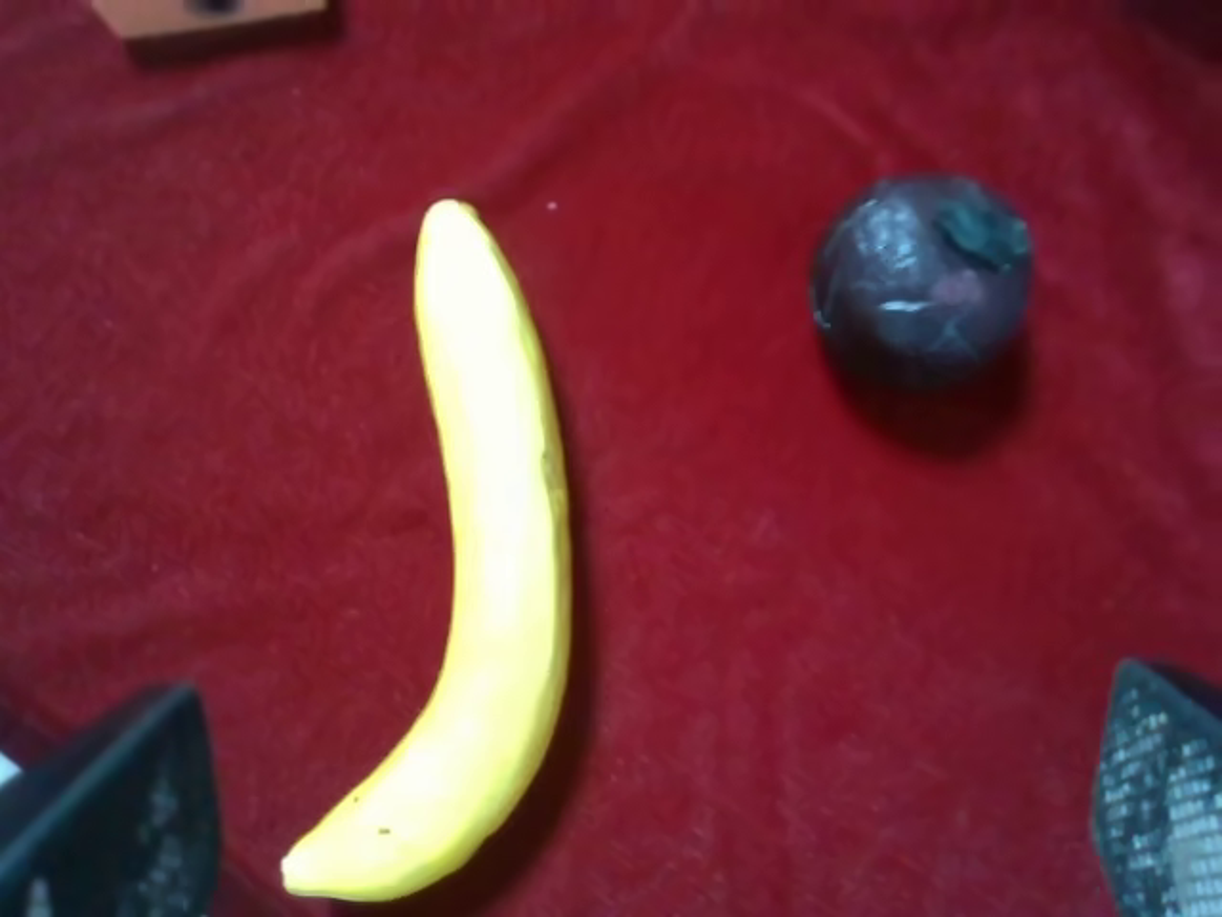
**I want to know how far the dark ball is from the camera. Answer in centimetres.**
Around 29.6 cm

**Determine the physical width of the dark ball. Answer in centimetres.**
Around 5.5 cm

**Along the viewing direction, how far away is the banana? Answer in centimetres.**
Around 28.9 cm

